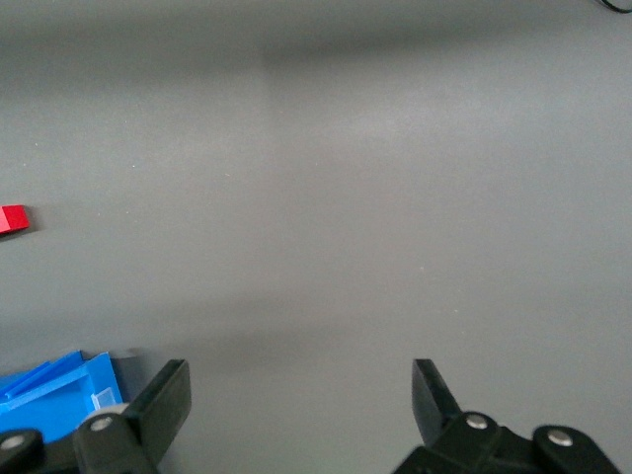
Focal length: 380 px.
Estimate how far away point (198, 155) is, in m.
0.56
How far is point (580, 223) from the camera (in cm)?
56.0
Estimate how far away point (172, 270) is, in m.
0.59
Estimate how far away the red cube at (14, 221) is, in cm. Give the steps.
Real size ≈ 3.8 cm
Endpoints: (14, 205), (14, 230)
Size in the image = 230 - 205 = 25 px
Distance = focal length · real size / size in the image = 380 · 3.8 / 25 = 57.8 cm
